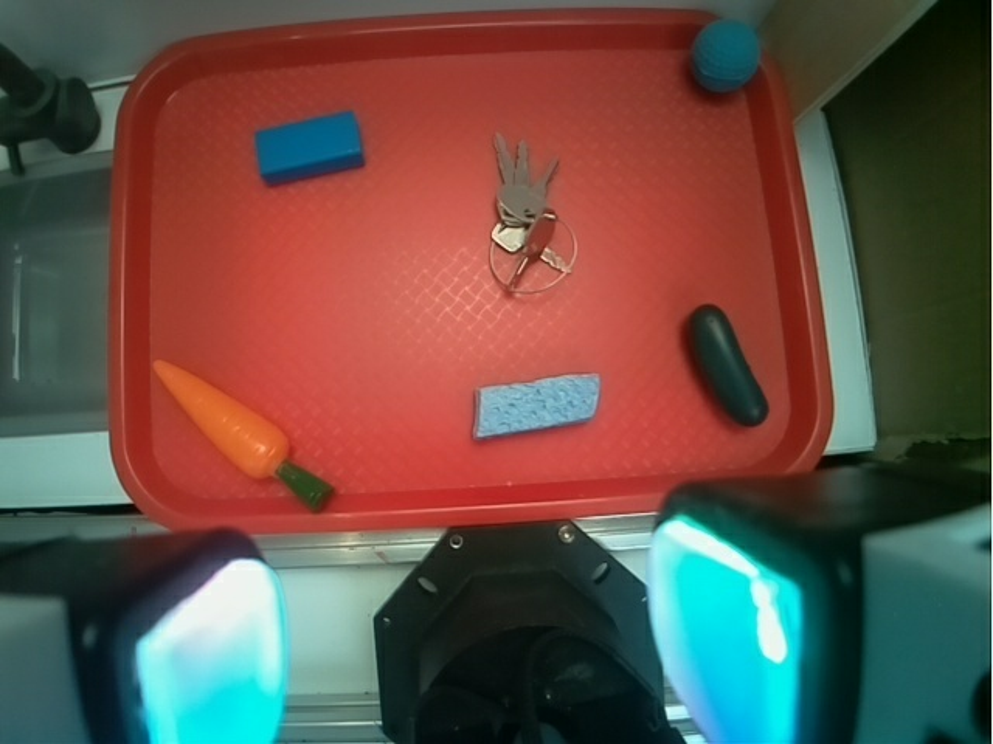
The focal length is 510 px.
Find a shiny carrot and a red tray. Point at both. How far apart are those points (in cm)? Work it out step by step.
Shiny carrot: at (225, 420), depth ≈ 26.8 cm
Red tray: at (452, 502), depth ≈ 28.0 cm
Difference in the image plane ≈ 12.8 cm
Depth difference = 28.0 − 26.8 = 1.2 cm
Straight-line distance = √(difference in the image plane² + depth difference²) = √(12.8² + 1.2²) = 12.9 cm
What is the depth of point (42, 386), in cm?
29.5
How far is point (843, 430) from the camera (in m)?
0.30
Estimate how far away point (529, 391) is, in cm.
28.2
